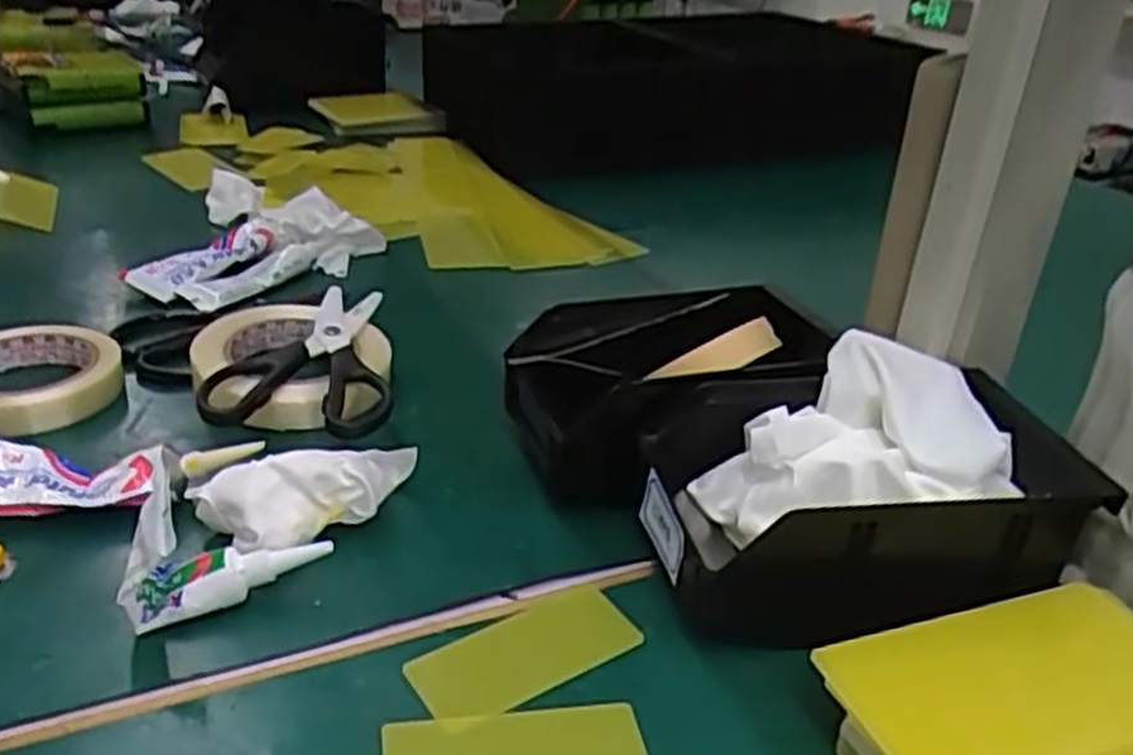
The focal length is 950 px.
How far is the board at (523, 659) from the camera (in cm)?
39.6
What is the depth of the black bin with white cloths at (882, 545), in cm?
43.0
